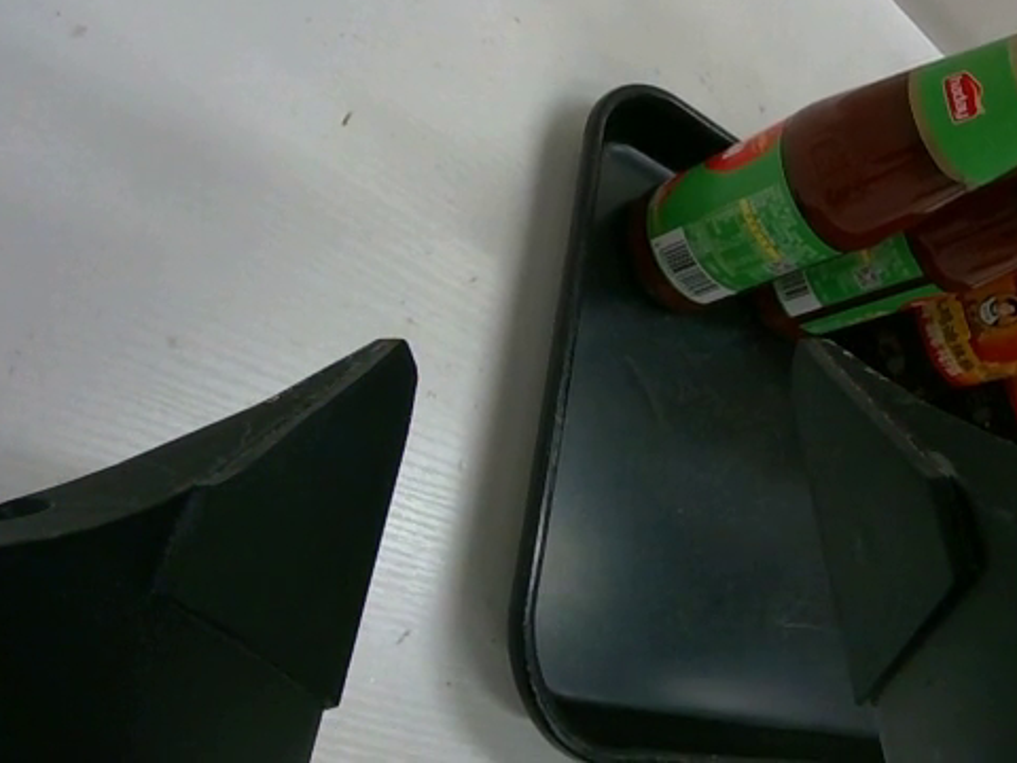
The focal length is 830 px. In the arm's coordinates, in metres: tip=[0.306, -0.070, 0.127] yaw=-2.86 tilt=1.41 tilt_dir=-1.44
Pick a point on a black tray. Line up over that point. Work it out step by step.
Black tray: at (676, 634)
Spot straight below the gripper: (326, 468)
Error right in the picture ≈ 0.134 m
Error up in the picture ≈ -0.037 m
Picture right, in the arm's axes = (cos(yaw), sin(yaw)) = (cos(-2.86), sin(-2.86)) = (-0.961, -0.278)
Picture up, in the arm's axes = (-sin(yaw), cos(yaw)) = (0.278, -0.961)
Move = error right × picture right + error up × picture up = 0.134 × (-0.961, -0.278) + (-0.037) × (0.278, -0.961) = (-0.139, -0.002) m
Target = tip + move = (0.306, -0.070) + (-0.139, -0.002) = (0.167, -0.072) m
Distance to move = √((-0.139)² + (-0.002)²) = 0.139 m
Lined up to begin with (within 0.02 m)? 0.139 ≥ 0.02, so no
